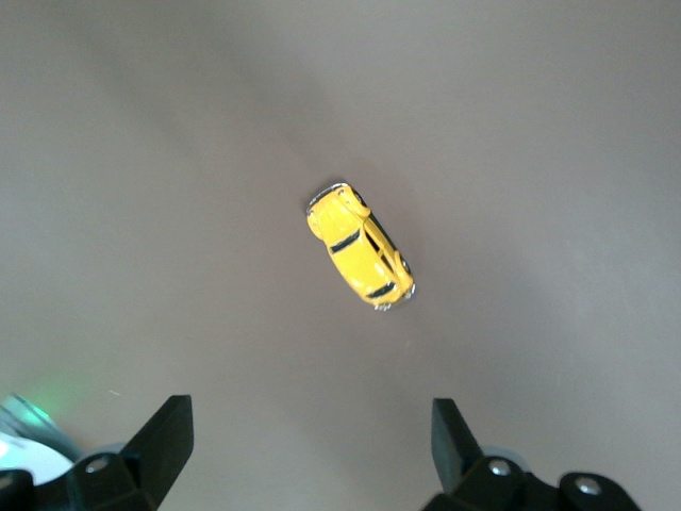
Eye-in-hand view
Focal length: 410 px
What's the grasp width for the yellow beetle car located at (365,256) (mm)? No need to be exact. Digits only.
49
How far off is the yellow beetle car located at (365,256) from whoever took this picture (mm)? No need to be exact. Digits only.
317
